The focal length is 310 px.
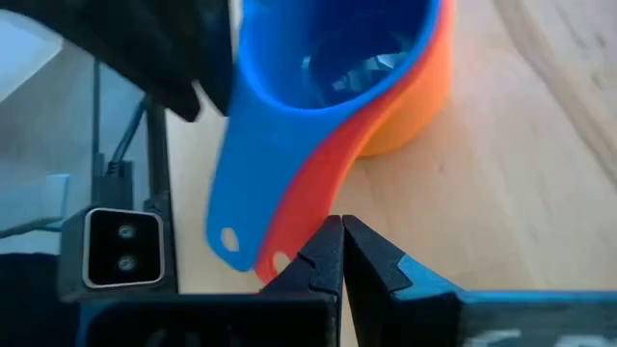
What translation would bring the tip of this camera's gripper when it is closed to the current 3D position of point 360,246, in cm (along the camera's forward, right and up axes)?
(-2.9, 0.1, 0.0)

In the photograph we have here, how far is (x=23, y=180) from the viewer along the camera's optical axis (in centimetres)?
209.0

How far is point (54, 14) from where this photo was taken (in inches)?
3.56

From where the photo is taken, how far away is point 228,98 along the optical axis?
4.79 inches

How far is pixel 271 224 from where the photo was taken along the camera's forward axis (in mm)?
115

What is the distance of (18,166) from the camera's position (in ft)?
7.13

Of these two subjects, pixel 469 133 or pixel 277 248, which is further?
pixel 469 133

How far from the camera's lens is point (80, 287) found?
153 millimetres

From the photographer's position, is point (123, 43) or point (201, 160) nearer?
point (123, 43)

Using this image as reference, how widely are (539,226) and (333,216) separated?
0.08 meters

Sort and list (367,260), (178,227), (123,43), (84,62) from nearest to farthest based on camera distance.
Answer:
(367,260), (123,43), (178,227), (84,62)

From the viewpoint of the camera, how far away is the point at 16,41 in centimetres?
219.8

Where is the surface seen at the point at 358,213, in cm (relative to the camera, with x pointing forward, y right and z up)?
(15.5, 2.1, -1.9)

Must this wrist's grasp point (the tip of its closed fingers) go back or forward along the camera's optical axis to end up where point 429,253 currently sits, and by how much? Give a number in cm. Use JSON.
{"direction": "forward", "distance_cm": 2.8}

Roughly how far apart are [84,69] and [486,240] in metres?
2.61

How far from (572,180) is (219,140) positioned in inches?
7.38

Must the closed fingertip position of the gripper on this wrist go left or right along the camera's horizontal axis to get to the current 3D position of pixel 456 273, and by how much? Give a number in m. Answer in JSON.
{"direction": "right", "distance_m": 0.048}

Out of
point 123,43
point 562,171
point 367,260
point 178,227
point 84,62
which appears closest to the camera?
point 367,260

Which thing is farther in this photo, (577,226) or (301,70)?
(301,70)

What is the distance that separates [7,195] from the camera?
2.261ft

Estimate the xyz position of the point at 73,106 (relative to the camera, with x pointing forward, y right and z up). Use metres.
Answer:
(2.006, -1.561, 0.441)

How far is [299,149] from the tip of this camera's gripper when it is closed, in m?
0.03

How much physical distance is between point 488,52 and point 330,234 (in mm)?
120

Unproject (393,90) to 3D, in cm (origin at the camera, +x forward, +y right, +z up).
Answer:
(9.7, 2.4, 2.6)

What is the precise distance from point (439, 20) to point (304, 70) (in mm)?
66

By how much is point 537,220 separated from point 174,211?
205 millimetres

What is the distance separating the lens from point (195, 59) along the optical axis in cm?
10.4
